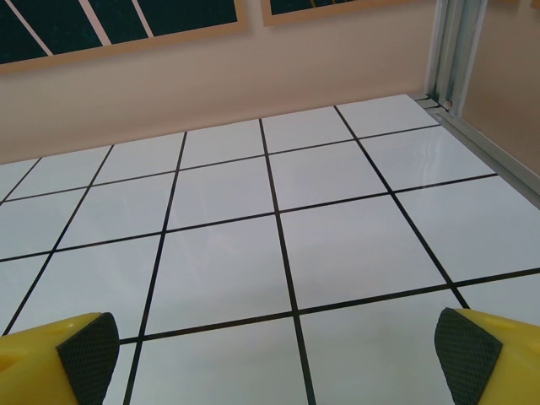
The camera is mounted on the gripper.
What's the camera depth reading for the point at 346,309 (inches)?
8.2 inches.
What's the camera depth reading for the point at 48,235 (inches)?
12.1 inches.
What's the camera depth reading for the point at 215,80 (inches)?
17.3 inches.
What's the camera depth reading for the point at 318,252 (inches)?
9.7 inches.
